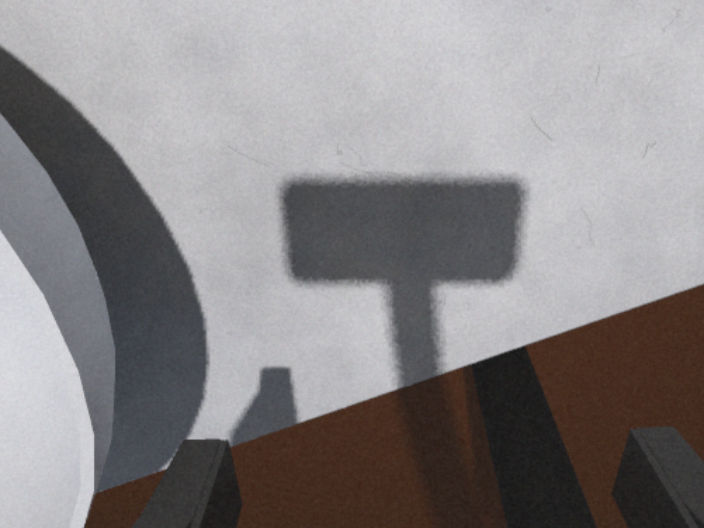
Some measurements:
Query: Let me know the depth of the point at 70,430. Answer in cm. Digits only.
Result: 16.2
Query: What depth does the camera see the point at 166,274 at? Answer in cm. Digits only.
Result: 17.2
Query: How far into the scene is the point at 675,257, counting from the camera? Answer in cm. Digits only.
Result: 15.6
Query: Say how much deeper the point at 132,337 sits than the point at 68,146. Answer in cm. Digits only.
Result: 2.9
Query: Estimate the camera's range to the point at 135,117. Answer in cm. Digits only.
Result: 15.0
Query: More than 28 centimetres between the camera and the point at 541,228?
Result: no
